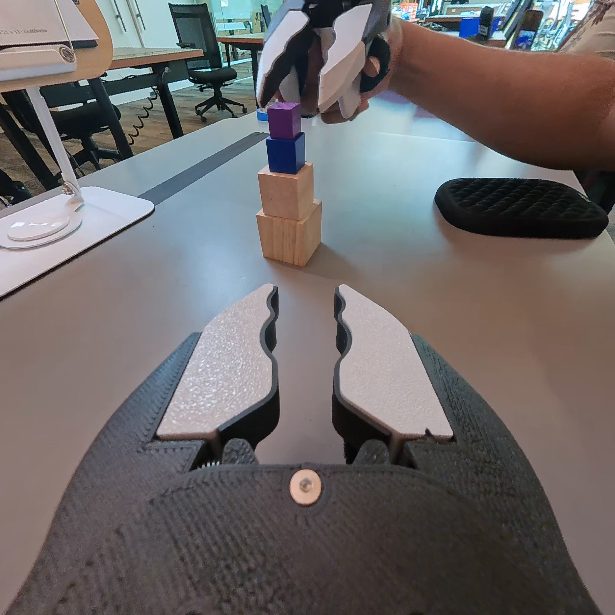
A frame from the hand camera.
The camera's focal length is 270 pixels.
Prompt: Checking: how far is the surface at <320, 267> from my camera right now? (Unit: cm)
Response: 28 centimetres from the camera.

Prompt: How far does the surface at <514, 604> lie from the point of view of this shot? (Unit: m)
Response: 0.04 metres or so.

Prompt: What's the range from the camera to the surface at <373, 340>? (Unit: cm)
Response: Close to 9 centimetres.

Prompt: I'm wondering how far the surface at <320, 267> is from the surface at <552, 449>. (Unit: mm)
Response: They're about 222 millimetres apart.

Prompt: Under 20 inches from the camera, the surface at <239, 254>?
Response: Yes.

